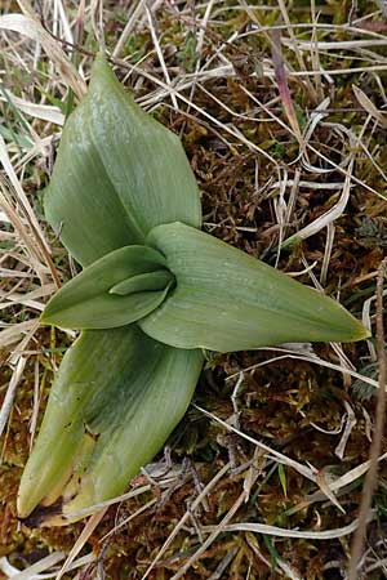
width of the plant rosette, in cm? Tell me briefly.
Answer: The breadth of the plant rosette is about 10.0 centimeters.
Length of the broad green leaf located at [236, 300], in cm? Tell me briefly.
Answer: The physical length of the broad green leaf located at [236, 300] comes to roughly 6.1 centimeters.
